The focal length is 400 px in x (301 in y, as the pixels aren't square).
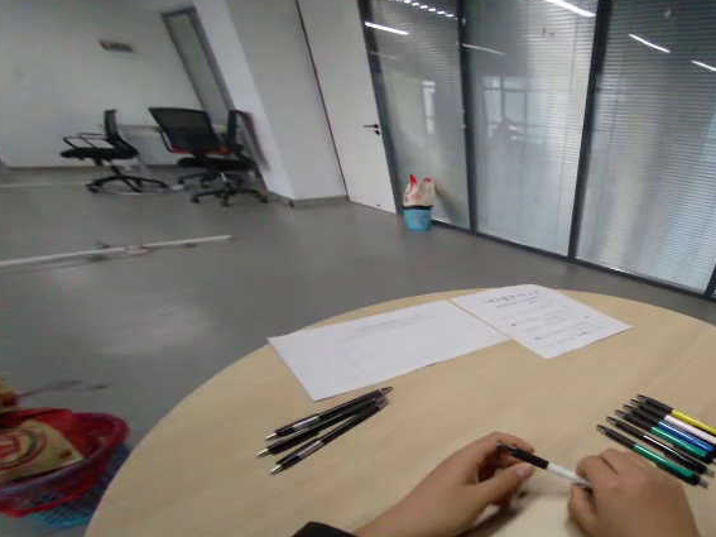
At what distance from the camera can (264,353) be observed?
0.699 meters

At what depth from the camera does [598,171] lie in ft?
8.480

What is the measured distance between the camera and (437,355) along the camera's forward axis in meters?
0.612

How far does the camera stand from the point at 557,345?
1.935 ft

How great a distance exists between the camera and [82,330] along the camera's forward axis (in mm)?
2745

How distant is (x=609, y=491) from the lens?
24.2 cm

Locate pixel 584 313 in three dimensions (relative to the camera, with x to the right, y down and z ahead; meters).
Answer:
(0.392, 0.098, 0.679)

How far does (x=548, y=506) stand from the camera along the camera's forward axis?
31.1 cm

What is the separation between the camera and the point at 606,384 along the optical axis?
461 mm

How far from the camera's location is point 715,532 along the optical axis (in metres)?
0.223
